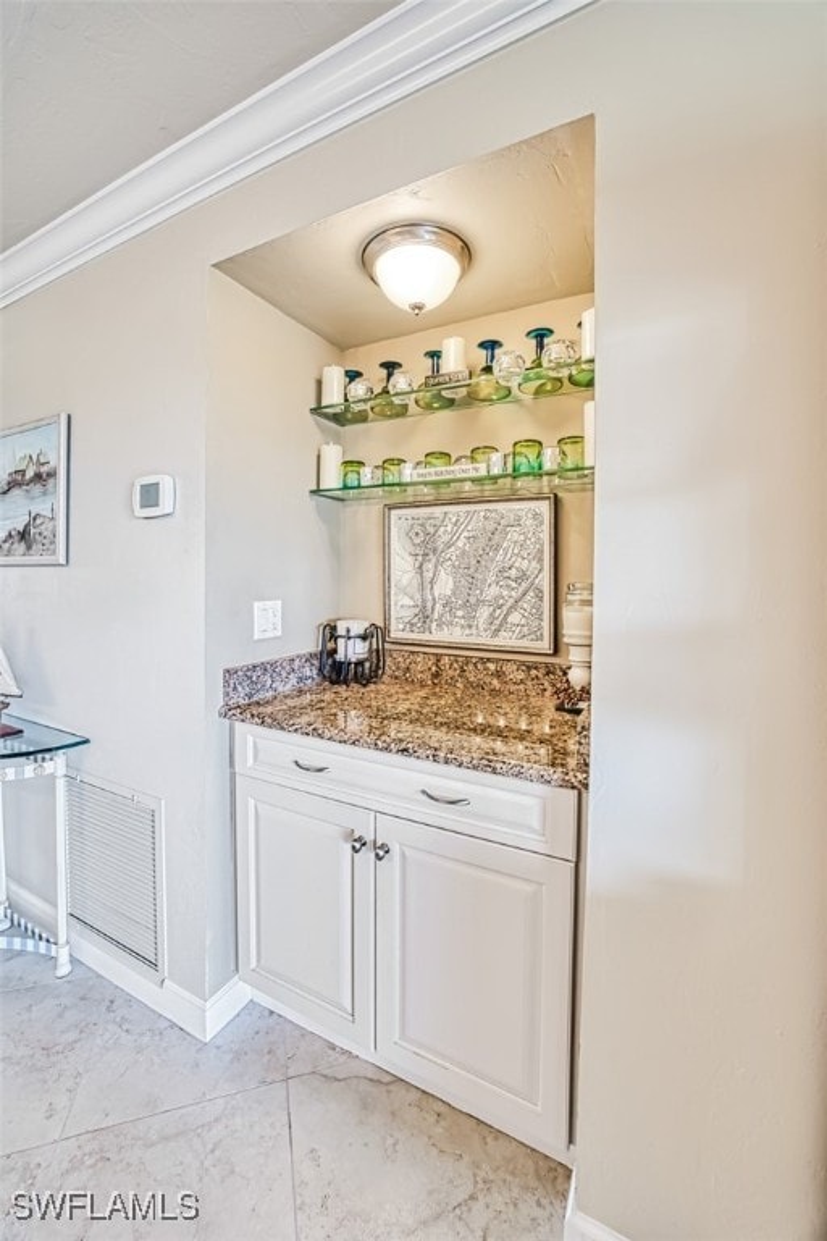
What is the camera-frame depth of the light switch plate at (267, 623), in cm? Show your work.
Opposite edges: (267, 600), (267, 640)
Real size across the view ≈ 12.9 cm
Size in the image = 640 − 600 = 40 px
Focal length ≈ 540 px
Distance from the camera = focal length × real size / size in the image = 540 × 12.9 / 40 = 174.2 cm
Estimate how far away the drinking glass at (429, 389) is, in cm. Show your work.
Opposite edges: (425, 351), (442, 410)
Real size across the view ≈ 20.2 cm
Size in the image = √((442 − 425)² + (410 − 351)²) = 61 px
Distance from the camera = focal length × real size / size in the image = 540 × 20.2 / 61 = 178.8 cm
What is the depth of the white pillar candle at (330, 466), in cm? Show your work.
Opposite edges: (331, 442), (330, 490)
Real size across the view ≈ 17.0 cm
Size in the image = √((331 − 330)² + (490 − 442)²) = 48 px
Distance from the camera = focal length × real size / size in the image = 540 × 17.0 / 48 = 191.2 cm
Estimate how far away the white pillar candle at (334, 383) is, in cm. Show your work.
Opposite edges: (332, 365), (332, 406)
Real size across the view ≈ 14.2 cm
Size in the image = 406 − 365 = 41 px
Distance from the camera = focal length × real size / size in the image = 540 × 14.2 / 41 = 187.0 cm
